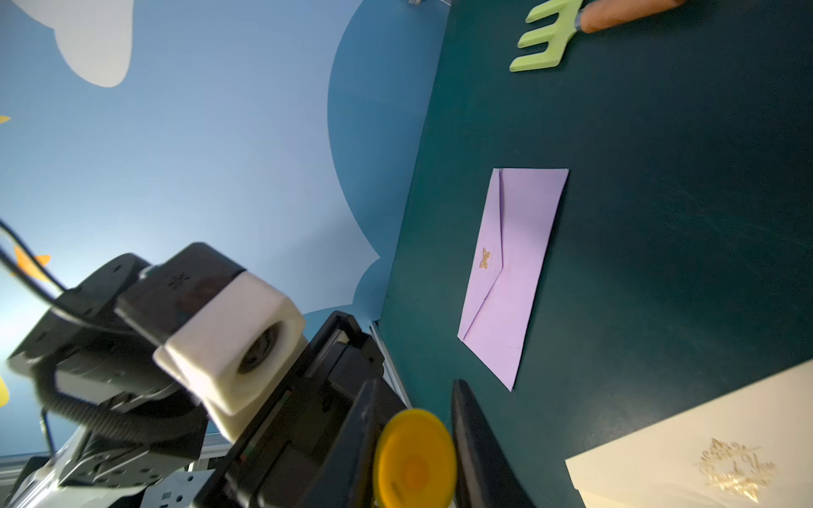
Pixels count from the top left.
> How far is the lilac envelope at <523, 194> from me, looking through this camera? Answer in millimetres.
320 millimetres
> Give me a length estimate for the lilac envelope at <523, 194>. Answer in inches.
9 inches
